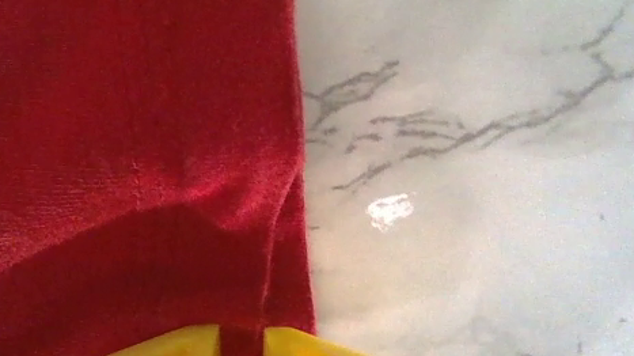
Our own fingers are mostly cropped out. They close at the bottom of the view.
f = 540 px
For alignment with the red cloth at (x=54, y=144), would you move the gripper left or right? Reply in plain English.
Left!
Please report the distance between the lens and the red cloth. Reply in plain English.
Maybe 8.0 cm.
To aim at the red cloth, must I shift up or down in what my camera sees? Reply in plain English.
Up, toward the red cloth.
